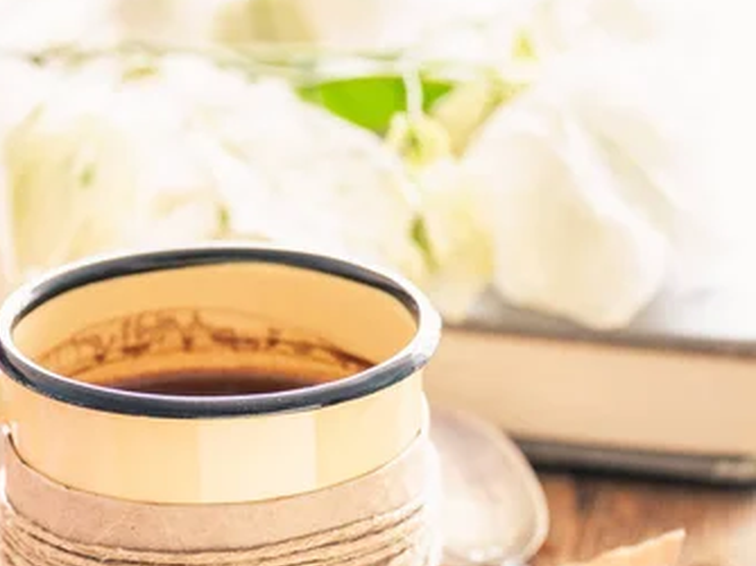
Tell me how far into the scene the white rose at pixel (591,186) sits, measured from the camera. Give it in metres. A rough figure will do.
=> 0.59 m
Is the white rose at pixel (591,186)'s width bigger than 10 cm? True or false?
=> False
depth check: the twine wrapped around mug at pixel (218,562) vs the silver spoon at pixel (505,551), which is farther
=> The silver spoon
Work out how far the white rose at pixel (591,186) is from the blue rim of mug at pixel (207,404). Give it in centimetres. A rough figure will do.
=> 16 cm
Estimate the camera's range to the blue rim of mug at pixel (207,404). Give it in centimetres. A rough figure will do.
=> 46 cm
